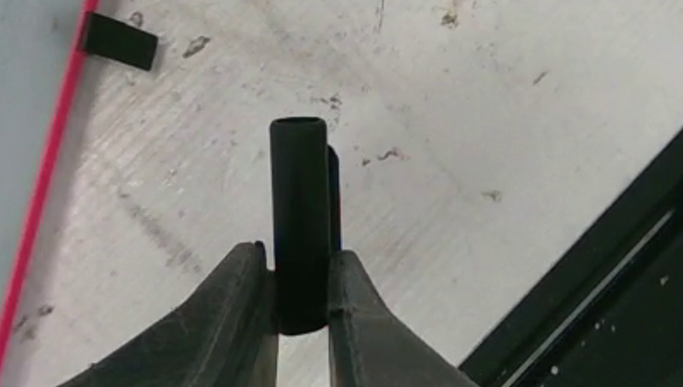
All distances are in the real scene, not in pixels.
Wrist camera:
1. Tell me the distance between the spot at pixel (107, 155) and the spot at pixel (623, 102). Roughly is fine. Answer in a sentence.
The straight-line distance between the spot at pixel (107, 155) and the spot at pixel (623, 102) is 201 mm.
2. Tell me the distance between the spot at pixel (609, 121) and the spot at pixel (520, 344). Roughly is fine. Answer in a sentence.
The straight-line distance between the spot at pixel (609, 121) and the spot at pixel (520, 344) is 96 mm.
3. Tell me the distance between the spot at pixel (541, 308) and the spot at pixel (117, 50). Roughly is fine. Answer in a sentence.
The straight-line distance between the spot at pixel (541, 308) and the spot at pixel (117, 50) is 187 mm.
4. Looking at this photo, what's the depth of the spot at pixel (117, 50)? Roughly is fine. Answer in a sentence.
The distance between the lens and the spot at pixel (117, 50) is 242 mm.
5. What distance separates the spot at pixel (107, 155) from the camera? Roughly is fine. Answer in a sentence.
From where the picture was taken, the spot at pixel (107, 155) is about 268 mm away.
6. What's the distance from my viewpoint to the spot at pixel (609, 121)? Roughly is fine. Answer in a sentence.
The distance between the lens and the spot at pixel (609, 121) is 297 mm.
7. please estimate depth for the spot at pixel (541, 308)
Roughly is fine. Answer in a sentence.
The camera's distance to the spot at pixel (541, 308) comes out to 298 mm.
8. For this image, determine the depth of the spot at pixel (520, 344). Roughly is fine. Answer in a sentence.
As far as I can tell, the spot at pixel (520, 344) is 298 mm from the camera.
